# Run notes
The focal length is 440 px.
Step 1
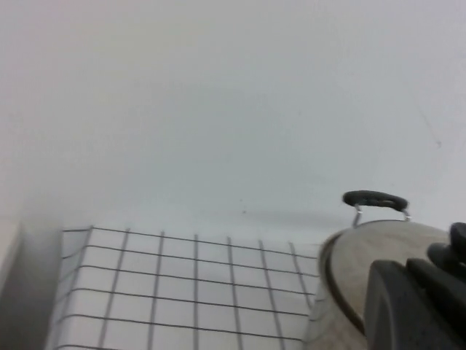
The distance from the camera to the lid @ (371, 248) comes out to 18.3 inches.
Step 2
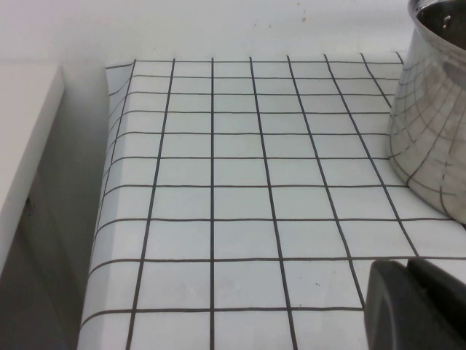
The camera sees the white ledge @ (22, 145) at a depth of 16.8 inches.
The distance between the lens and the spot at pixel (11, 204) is 14.8 inches.
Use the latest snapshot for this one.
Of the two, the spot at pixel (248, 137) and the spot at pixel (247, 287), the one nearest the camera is the spot at pixel (247, 287).
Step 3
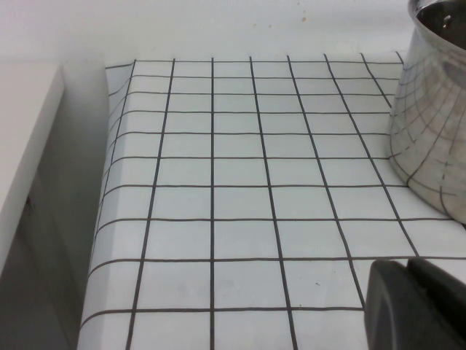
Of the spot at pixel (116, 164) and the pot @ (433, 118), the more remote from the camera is the spot at pixel (116, 164).
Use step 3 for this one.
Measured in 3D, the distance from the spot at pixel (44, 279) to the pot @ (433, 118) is 22.0 inches.
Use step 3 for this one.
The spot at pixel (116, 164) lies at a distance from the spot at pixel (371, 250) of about 9.2 inches.
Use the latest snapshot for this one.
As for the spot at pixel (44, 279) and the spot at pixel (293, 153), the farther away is the spot at pixel (44, 279).
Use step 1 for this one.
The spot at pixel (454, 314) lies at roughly 3.4 inches from the camera.
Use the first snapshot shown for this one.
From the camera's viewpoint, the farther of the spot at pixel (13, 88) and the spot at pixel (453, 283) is the spot at pixel (13, 88).
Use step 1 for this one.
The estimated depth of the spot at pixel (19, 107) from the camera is 20.4 inches.
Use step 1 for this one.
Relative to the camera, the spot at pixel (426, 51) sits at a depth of 22.1 inches.
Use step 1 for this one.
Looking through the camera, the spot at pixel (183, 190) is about 24.2 inches away.
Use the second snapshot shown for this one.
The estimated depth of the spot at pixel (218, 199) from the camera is 14.5 inches.
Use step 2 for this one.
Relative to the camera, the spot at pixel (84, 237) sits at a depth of 29.1 inches.
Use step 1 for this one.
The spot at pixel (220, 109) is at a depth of 22.0 inches.
